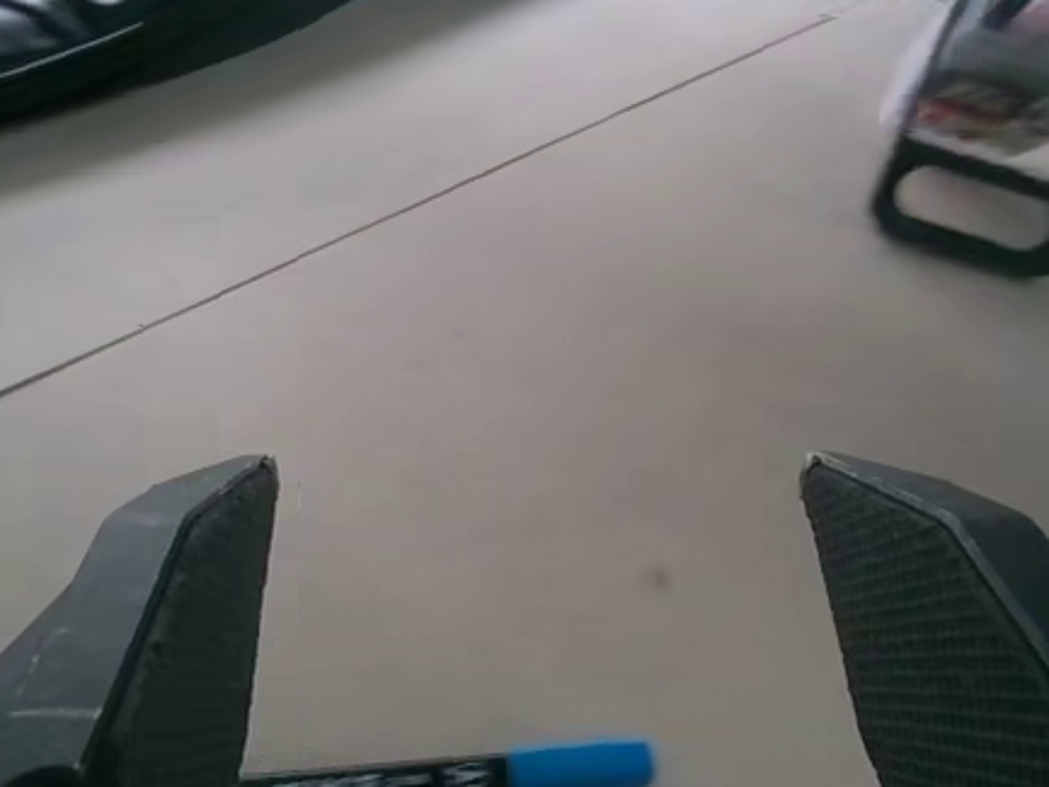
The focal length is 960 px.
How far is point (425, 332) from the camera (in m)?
0.294
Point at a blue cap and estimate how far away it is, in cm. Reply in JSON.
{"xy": [594, 768], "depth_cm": 19.6}
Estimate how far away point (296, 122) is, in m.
0.369
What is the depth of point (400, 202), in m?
0.342
